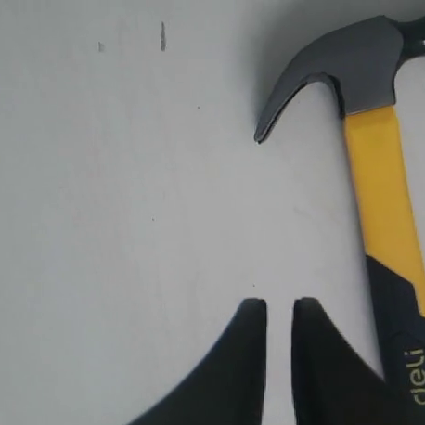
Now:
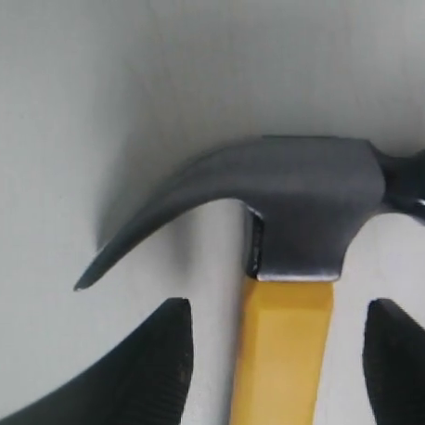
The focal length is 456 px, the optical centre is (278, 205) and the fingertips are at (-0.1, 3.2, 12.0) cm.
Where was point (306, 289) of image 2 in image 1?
[376, 112]
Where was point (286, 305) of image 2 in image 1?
[367, 125]
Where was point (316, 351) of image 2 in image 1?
[396, 148]
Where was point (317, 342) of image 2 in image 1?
[395, 142]
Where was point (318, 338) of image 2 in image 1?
[394, 139]
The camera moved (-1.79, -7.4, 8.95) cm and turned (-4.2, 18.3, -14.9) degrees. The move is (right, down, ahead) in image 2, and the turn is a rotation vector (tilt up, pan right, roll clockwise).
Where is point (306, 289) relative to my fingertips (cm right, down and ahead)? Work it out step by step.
Match in image 1: (376, 112)
Lens distortion: small
With the camera's turn undone = (376, 112) rotated by (4.2, -18.3, 14.9) degrees = (255, 89)
Parallax in y = 89 - 289 = -200 px
Pixels from centre = 89 - 205 = -116 px
Depth = (focal length · move down - pixels from centre · move ahead) / parallax = (456 · (-7.4) - (-116) · 8.95) / (-200) = (-3374.4 - (-1038.2)) / (-200) = -2336.2 / (-200) = 11.7 cm
Right of the camera = (x - centre x) · depth / focal length = (306 - 278) · 11.7 / 456 = 0.7 cm
Down from the camera = (y - centre y) · depth / focal length = (289 - 205) · 11.7 / 456 = 2.2 cm
From the fingertips = (right, down, depth) - fingertips = (0.7, 2.2, 11.7) - (-0.1, 3.2, 12.0) = (0.8, -1.0, -0.3) cm
Between the fingers? maybe
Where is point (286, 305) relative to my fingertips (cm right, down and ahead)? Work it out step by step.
Match in image 1: (367, 125)
Lens distortion: small
With the camera's turn undone = (367, 125) rotated by (4.2, -18.3, 14.9) degrees = (244, 99)
Parallax in y = 99 - 305 = -206 px
Pixels from centre = 99 - 205 = -106 px
Depth = (focal length · move down - pixels from centre · move ahead) / parallax = (456 · (-7.4) - (-106) · 8.95) / (-206) = (-3374.4 - (-948.7)) / (-206) = -2425.7 / (-206) = 11.8 cm
Right of the camera = (x - centre x) · depth / focal length = (286 - 278) · 11.8 / 456 = 0.2 cm
Down from the camera = (y - centre y) · depth / focal length = (305 - 205) · 11.8 / 456 = 2.6 cm
From the fingertips = (right, down, depth) - fingertips = (0.2, 2.6, 11.8) - (-0.1, 3.2, 12.0) = (0.3, -0.6, -0.2) cm
Between the fingers? yes
